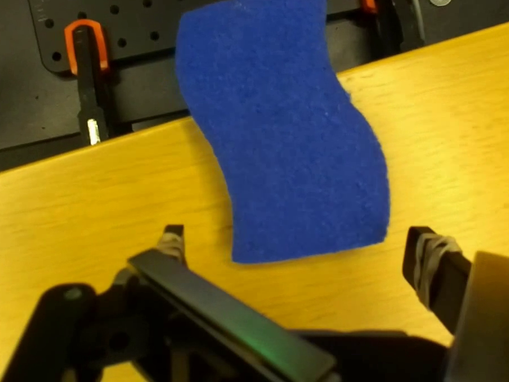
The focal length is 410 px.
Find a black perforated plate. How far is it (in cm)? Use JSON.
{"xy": [138, 6], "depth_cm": 31.7}
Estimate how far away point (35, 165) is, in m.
0.190
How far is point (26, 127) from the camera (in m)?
0.340
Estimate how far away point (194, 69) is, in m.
0.178
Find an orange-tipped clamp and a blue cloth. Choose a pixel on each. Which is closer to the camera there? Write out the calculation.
Orange-tipped clamp: pixel (93, 24), depth ≈ 31.0 cm
Blue cloth: pixel (282, 124), depth ≈ 16.7 cm
Comparison: 16.7 < 31.0
Closer to the camera: blue cloth
